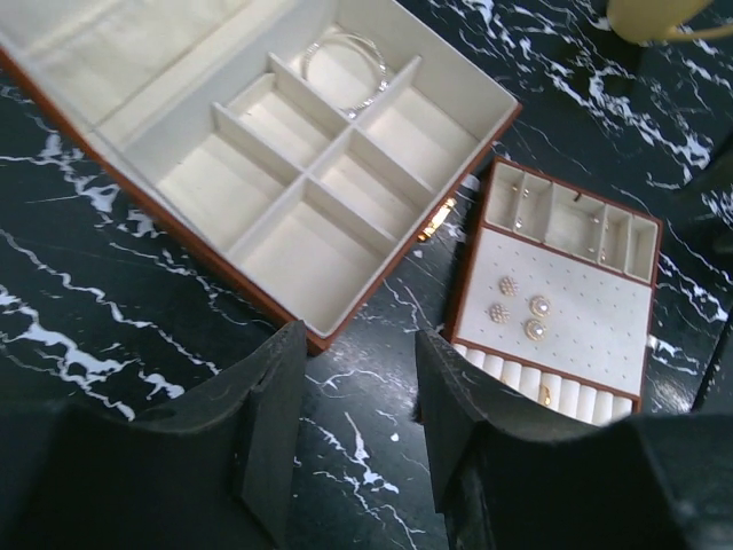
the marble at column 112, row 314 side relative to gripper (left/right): left
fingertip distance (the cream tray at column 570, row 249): 0.28 meters
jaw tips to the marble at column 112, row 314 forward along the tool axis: 0.09 meters
